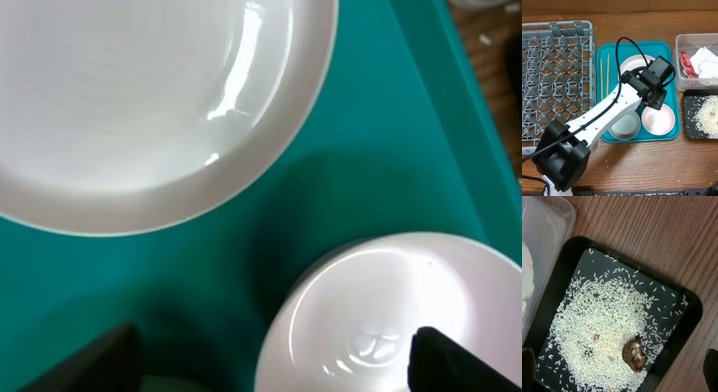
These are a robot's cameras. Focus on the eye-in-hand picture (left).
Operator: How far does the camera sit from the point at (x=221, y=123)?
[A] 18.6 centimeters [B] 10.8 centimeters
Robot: [A]
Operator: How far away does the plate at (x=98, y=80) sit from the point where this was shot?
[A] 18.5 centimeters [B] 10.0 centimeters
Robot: [A]
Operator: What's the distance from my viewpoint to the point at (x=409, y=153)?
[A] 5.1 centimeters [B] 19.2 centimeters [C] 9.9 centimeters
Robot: [B]
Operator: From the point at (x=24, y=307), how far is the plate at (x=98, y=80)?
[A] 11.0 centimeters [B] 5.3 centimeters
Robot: [A]
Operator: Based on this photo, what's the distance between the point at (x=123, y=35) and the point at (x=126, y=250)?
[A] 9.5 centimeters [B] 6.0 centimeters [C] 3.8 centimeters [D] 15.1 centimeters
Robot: [A]
